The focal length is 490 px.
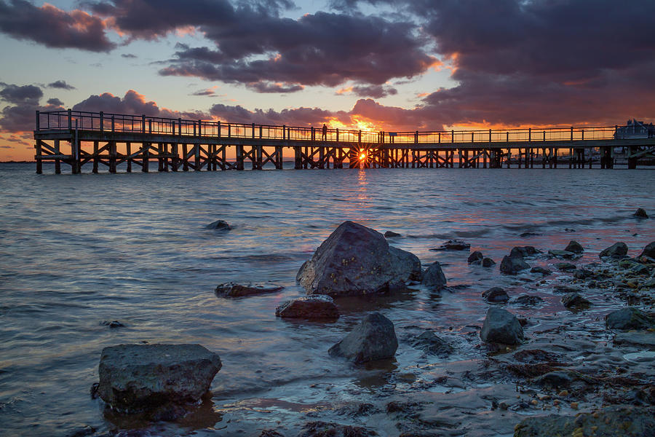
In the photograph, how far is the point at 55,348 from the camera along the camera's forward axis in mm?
3705

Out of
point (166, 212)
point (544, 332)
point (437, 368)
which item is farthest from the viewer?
point (166, 212)

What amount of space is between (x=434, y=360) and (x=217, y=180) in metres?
28.7

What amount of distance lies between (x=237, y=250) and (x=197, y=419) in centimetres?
570

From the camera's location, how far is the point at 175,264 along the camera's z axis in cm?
706

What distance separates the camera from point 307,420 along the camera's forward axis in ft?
8.48

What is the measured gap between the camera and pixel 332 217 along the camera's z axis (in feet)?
43.3

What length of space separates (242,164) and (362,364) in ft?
157

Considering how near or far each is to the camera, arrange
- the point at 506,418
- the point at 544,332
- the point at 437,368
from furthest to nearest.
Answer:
the point at 544,332 > the point at 437,368 > the point at 506,418

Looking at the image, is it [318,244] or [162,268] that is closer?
[162,268]

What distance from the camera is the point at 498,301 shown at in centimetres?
505

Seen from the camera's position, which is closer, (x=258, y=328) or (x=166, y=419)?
(x=166, y=419)

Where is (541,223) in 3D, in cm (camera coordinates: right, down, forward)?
(515, 13, 1184)

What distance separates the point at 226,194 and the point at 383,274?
607 inches

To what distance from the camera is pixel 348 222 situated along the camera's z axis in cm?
586

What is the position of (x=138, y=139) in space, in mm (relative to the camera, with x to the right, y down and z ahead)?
(-14421, -6029, 37625)

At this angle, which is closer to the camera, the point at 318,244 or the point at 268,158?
the point at 318,244

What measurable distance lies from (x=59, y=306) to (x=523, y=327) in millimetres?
4340

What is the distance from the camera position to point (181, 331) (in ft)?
13.6

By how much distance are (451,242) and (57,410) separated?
693 centimetres

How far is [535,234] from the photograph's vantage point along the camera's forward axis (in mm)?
9984

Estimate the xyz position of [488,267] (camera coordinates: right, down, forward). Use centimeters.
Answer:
(221, 67, 676)

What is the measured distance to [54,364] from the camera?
339cm
